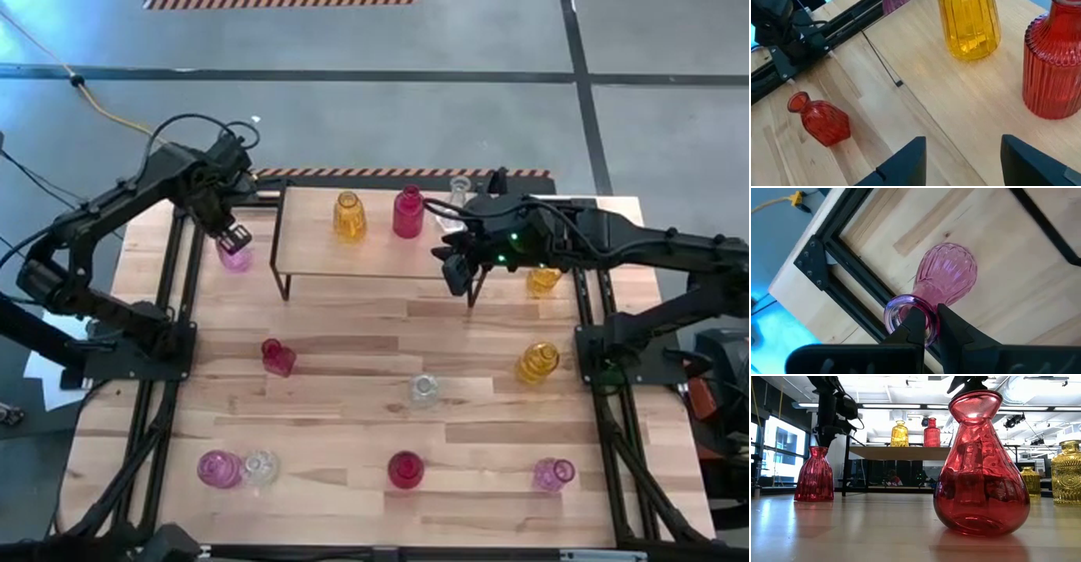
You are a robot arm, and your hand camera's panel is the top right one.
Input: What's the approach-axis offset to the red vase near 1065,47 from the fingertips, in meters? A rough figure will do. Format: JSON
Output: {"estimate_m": 0.10}
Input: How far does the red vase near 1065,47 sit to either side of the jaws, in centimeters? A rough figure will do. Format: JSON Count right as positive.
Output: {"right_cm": 8}
